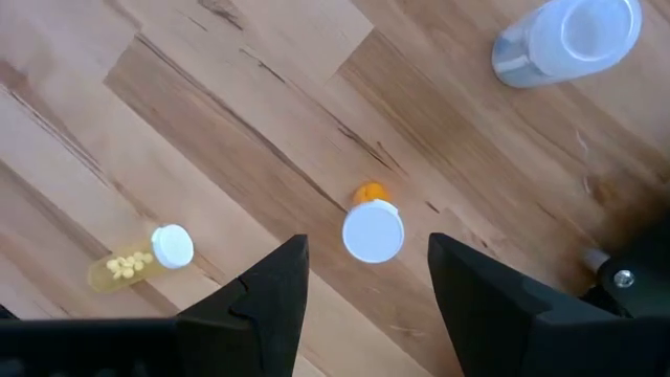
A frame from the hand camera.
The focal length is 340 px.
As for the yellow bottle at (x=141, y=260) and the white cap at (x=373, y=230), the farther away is the yellow bottle.
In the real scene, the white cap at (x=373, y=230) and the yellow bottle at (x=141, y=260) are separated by 17 centimetres, point to point.
